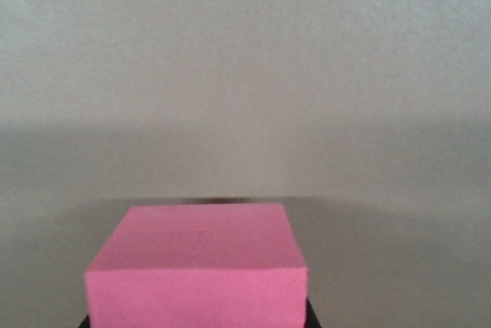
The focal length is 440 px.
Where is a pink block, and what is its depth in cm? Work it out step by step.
Pixel: (197, 286)
Edges: (89, 312), (304, 312)
Apparent size = 304 − 89 = 215 px
True size ≈ 5.8 cm
Depth = focal length × true size ÷ apparent size = 440 × 5.8 ÷ 215 = 11.9 cm
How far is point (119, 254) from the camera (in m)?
0.123
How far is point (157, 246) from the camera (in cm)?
12.8
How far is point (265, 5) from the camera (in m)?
0.185
